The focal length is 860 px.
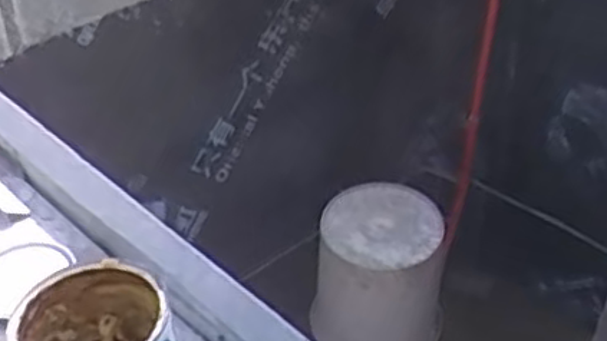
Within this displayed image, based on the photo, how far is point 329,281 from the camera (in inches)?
75.17

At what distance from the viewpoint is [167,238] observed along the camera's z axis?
2.272ft

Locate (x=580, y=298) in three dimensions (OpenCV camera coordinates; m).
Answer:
(0.684, 0.319, 2.131)

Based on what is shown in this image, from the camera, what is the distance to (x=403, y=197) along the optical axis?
2002 millimetres

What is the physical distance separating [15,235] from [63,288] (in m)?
0.236

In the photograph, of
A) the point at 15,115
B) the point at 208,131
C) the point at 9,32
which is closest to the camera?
the point at 15,115

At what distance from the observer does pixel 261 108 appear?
5.737 ft

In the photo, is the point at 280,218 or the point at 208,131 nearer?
the point at 208,131

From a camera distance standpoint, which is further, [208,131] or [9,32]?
[208,131]

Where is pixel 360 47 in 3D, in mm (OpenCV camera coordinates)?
(109, -235, 1671)

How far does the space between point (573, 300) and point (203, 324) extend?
1.682m

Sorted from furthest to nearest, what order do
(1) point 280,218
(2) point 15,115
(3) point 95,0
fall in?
(1) point 280,218 → (3) point 95,0 → (2) point 15,115

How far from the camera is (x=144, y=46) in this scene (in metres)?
1.490

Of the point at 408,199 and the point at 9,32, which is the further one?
the point at 408,199

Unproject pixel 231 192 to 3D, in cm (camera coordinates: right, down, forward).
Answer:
(-16.4, 5.1, 193.7)

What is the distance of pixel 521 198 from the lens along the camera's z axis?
7.031 ft

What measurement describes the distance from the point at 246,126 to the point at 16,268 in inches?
40.33

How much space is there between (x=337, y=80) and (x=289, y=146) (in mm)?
205

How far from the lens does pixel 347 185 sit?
6.759ft

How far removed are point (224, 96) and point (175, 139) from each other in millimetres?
128

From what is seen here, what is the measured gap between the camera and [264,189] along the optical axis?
1925mm

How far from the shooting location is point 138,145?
159.2 centimetres

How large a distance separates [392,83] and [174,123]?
1.394 ft
